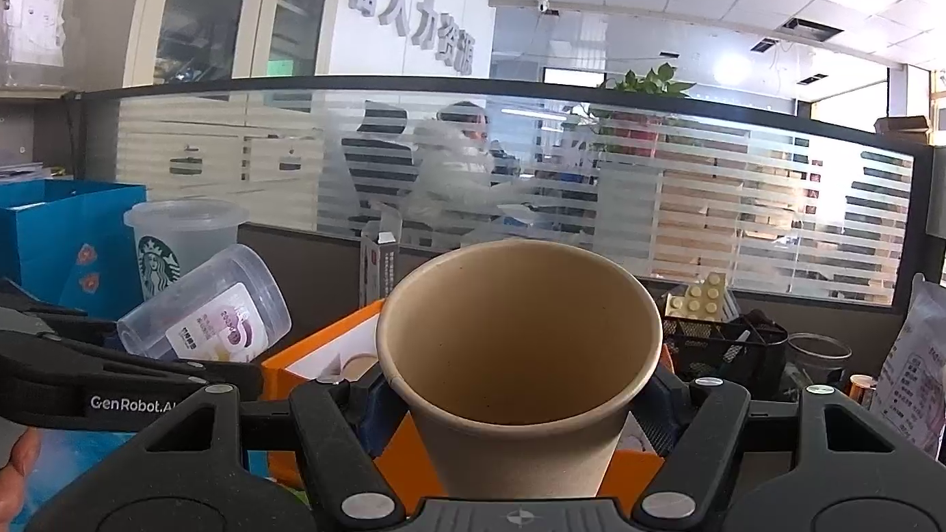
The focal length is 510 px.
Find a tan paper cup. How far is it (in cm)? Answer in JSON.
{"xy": [518, 351], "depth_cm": 14.6}
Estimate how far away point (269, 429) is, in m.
0.084
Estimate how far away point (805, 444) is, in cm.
6.5
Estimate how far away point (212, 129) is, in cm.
68.3
